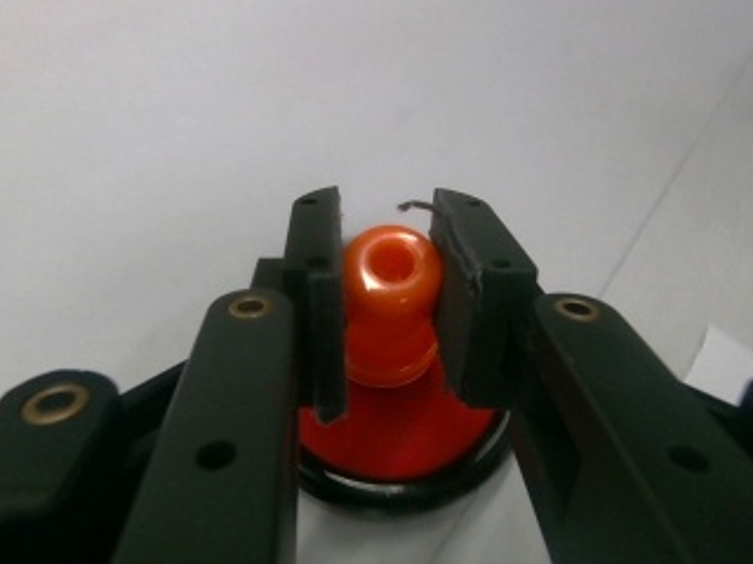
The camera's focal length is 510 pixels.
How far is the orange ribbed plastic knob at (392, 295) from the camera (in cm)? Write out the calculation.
Actual size: about 3.3 cm
Opposite edges: (392, 226), (392, 386)
Size in the image = 386 - 226 = 160 px
Depth = focal length * actual size / size in the image = 510 * 3.3 / 160 = 10.5 cm
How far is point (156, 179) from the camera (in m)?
0.16
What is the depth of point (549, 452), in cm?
7.0
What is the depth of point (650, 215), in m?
0.16
